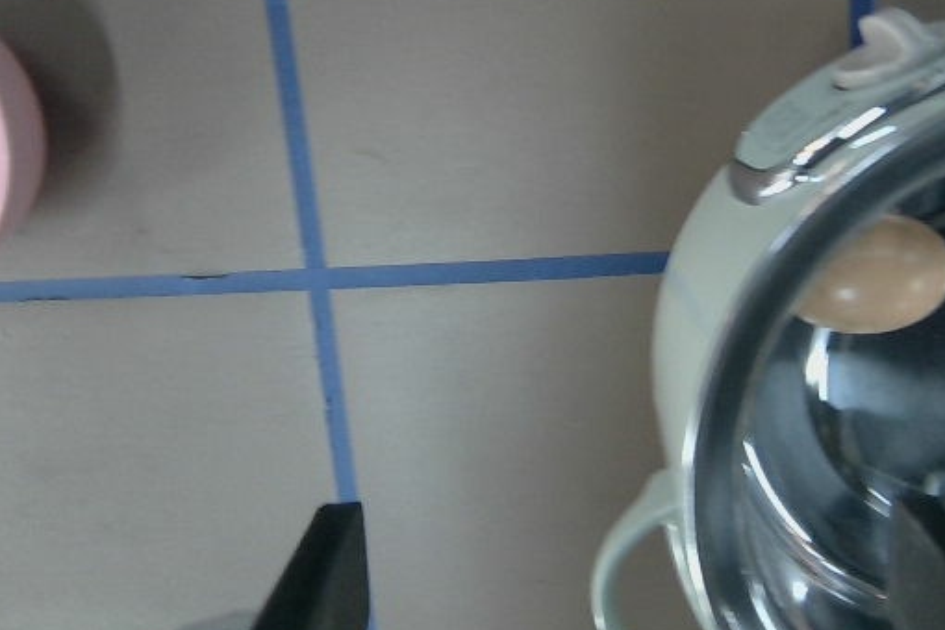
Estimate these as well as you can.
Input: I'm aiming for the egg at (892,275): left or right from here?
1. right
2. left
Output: 1
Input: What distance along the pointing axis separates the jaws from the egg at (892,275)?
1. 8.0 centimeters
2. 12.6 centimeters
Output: 2
